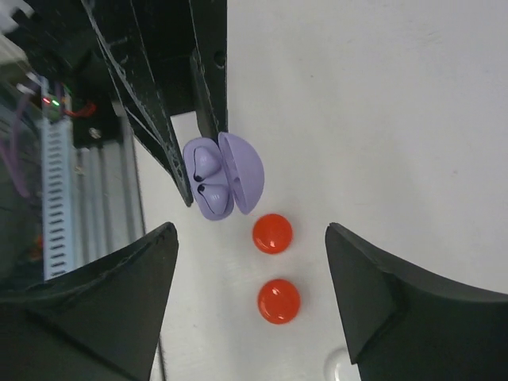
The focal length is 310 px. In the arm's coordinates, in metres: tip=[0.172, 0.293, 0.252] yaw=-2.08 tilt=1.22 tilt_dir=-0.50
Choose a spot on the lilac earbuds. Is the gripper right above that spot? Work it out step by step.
Lilac earbuds: at (205, 166)
Where the gripper would land: (261, 271)
Offset right in the image ≈ -0.026 m
Offset up in the image ≈ 0.036 m
Image right, in the arm's axes = (cos(yaw), sin(yaw)) = (cos(-2.08), sin(-2.08)) = (-0.487, -0.873)
Image up, in the arm's axes = (-sin(yaw), cos(yaw)) = (0.873, -0.487)
Move = offset right * image right + offset up * image up = -0.026 * (-0.487, -0.873) + 0.036 * (0.873, -0.487) = (0.044, 0.005) m
Goal = tip + move = (0.172, 0.293) + (0.044, 0.005) = (0.216, 0.298) m
Distance to move = sqrt(0.044^2 + 0.005^2) = 0.044 m
Lined up (within 0.02 m)? 0.044 >= 0.02, so no
